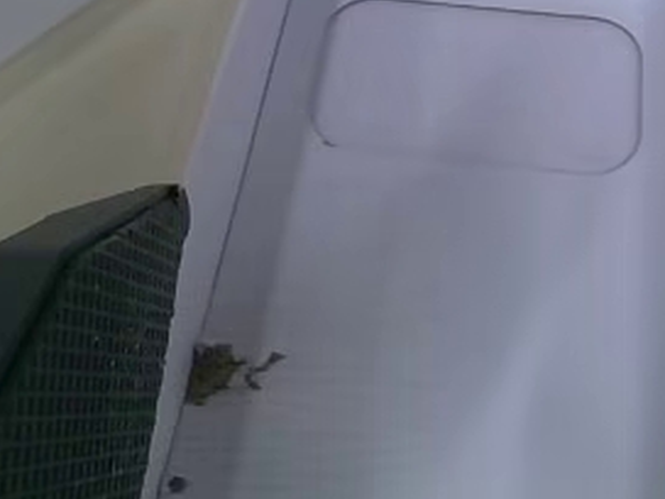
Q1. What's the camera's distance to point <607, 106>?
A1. 20.8 cm.

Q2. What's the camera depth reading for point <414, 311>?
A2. 19.1 cm.

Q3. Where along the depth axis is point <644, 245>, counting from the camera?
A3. 19.0 cm.

